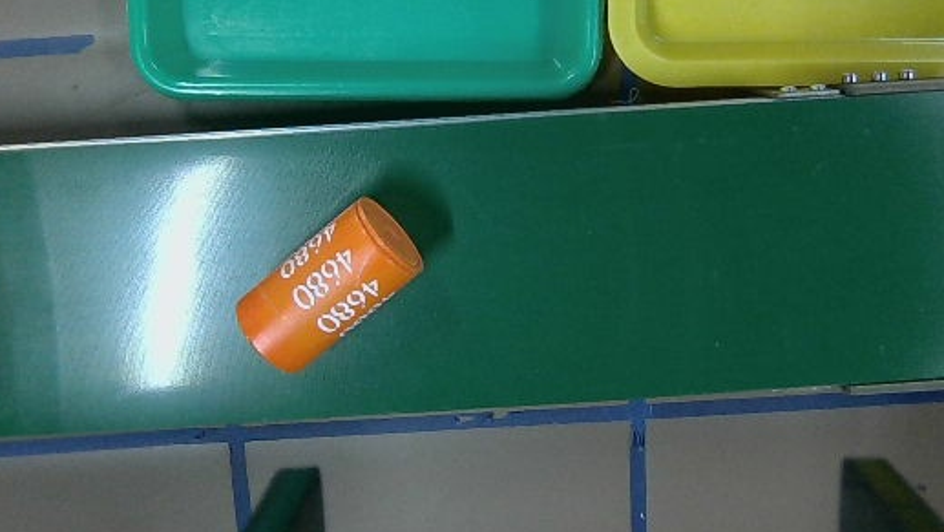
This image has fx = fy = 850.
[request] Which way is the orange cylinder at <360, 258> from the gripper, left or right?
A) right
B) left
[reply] B) left
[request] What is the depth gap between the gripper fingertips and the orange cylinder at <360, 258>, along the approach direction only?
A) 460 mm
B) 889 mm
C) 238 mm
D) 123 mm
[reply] C) 238 mm
